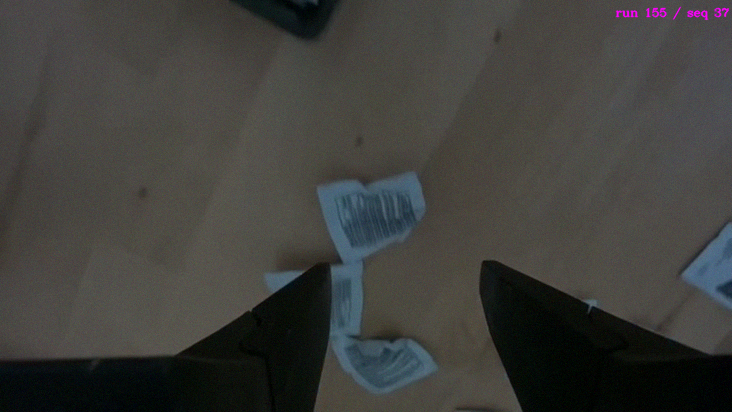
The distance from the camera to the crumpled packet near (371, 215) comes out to twenty centimetres.
